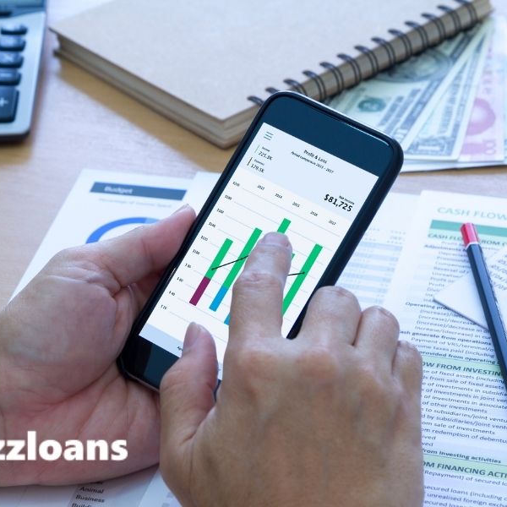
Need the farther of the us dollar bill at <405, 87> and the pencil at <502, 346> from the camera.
The us dollar bill.
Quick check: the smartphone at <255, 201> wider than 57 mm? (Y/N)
Y.
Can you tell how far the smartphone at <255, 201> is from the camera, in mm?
630 mm.
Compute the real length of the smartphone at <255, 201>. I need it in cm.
16.0 cm.
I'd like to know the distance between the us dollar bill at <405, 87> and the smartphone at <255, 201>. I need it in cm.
21.8 cm.
